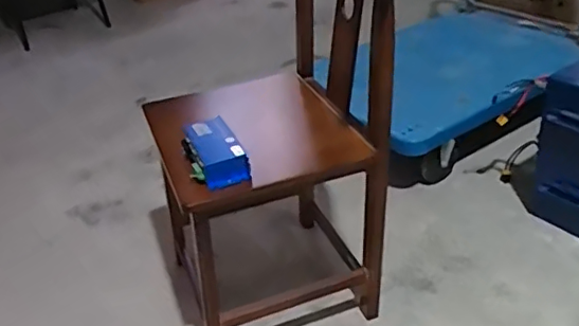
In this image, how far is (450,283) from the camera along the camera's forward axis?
53.22 inches

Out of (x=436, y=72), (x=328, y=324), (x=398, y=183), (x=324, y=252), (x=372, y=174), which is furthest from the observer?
(x=436, y=72)

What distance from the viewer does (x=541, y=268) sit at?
1.377 metres

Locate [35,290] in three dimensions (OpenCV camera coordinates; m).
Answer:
(-0.584, 0.293, 1.378)

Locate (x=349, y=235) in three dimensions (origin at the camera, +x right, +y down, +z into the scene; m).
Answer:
(0.156, 0.188, 1.561)

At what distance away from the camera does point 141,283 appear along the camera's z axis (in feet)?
4.498

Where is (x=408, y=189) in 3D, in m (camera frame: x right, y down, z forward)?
(0.327, 0.074, 1.663)

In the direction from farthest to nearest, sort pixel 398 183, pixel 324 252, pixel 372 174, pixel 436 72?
pixel 436 72 → pixel 398 183 → pixel 324 252 → pixel 372 174

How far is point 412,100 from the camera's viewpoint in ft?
5.624

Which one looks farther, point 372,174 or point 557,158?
point 557,158

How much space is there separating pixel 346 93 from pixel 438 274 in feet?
1.619

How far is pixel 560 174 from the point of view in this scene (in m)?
1.390

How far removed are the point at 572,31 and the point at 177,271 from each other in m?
1.445

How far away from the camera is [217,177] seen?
3.254 ft

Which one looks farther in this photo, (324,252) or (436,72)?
(436,72)

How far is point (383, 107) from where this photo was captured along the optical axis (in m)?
1.021

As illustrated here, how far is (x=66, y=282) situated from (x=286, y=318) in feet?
1.714

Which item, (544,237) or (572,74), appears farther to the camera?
(544,237)

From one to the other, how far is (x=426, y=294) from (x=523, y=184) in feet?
1.546

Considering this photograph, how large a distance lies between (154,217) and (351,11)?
821mm

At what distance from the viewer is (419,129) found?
160.1 cm

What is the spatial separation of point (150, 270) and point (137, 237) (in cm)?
8.9

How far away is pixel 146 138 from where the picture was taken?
6.039 feet
